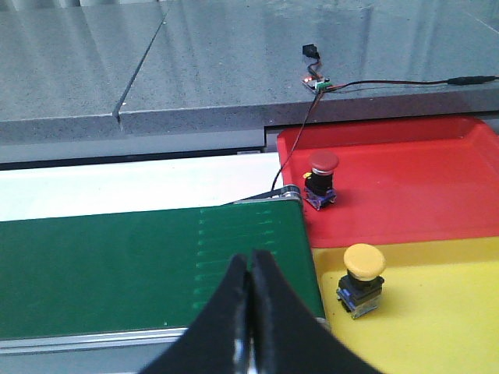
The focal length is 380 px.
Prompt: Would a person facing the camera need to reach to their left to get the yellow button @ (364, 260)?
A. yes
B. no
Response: A

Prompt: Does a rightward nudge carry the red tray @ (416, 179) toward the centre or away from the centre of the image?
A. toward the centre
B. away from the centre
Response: B

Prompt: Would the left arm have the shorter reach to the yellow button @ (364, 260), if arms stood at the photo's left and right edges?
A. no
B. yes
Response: A

